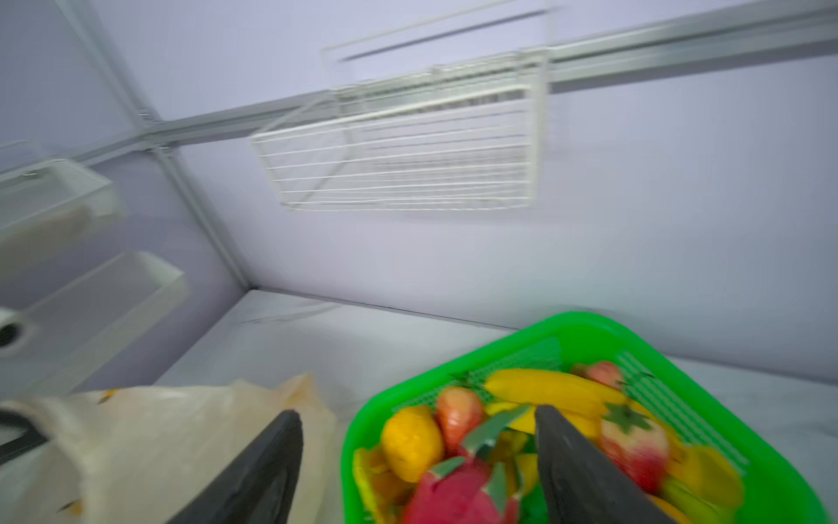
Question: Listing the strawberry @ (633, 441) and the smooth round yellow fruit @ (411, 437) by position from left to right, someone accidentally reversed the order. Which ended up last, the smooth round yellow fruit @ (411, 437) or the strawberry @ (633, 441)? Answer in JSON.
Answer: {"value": "the smooth round yellow fruit"}

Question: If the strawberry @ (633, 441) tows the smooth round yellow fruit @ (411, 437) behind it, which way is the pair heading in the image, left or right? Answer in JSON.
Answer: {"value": "right"}

